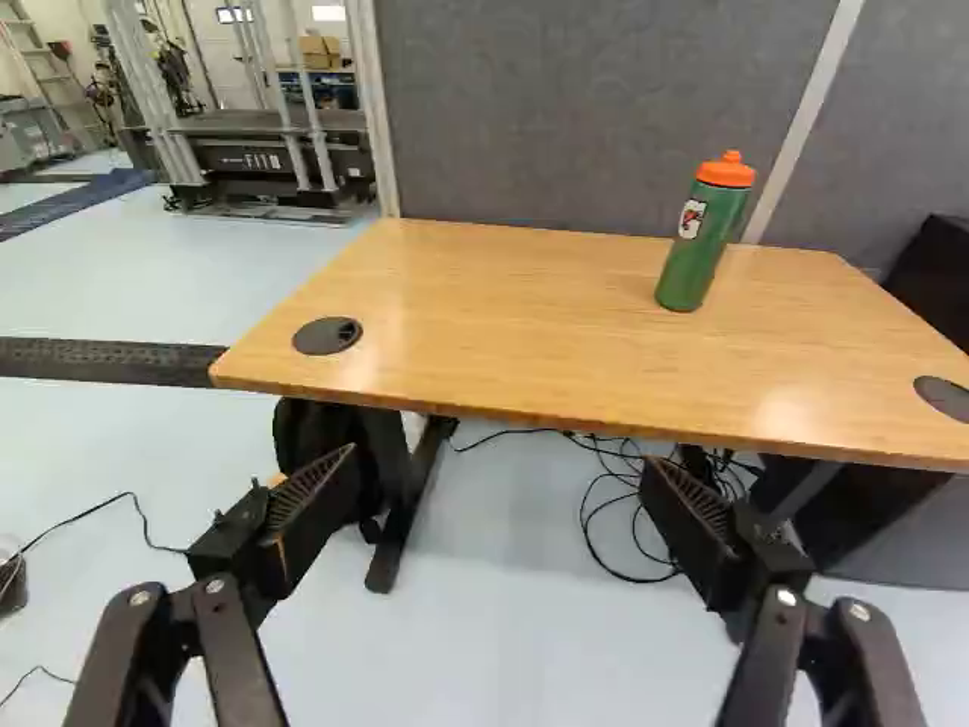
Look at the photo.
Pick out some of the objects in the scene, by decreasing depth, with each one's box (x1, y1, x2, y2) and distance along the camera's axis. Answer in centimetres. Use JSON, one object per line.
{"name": "black backpack", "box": [273, 397, 388, 544], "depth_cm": 84.0}
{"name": "gray partition panel", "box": [377, 0, 836, 235], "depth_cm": 72.7}
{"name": "green water bottle", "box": [656, 150, 756, 312], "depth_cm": 45.9}

